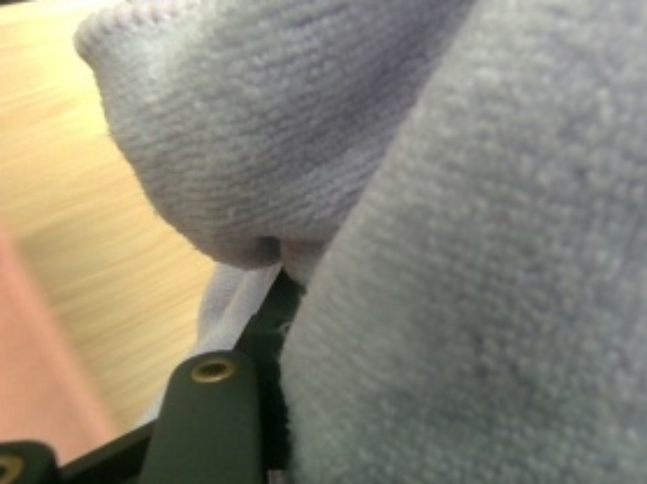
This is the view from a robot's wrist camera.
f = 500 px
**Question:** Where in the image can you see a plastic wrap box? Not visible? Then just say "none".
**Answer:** none

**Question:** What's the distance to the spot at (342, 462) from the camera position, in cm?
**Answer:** roughly 6.8 centimeters

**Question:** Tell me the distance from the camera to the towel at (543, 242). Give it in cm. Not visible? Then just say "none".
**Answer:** roughly 5.0 centimeters

